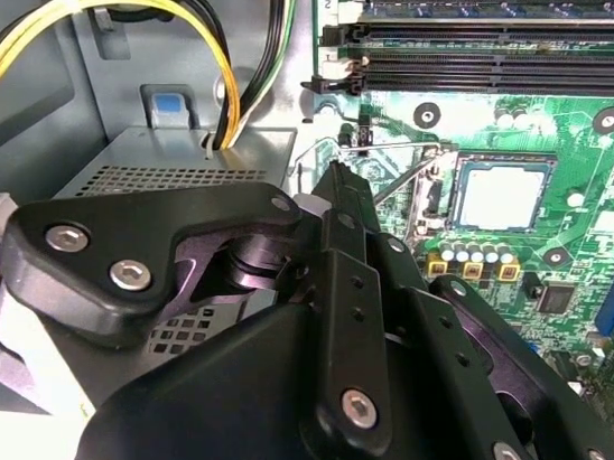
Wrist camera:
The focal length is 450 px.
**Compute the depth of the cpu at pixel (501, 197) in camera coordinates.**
0.204 metres.

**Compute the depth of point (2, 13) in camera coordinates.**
0.158 metres.

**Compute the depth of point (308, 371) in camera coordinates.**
0.073 metres.

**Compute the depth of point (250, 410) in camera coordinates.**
0.065 metres.

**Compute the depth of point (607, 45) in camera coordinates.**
0.164 metres.

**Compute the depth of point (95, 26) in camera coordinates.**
0.192 metres.

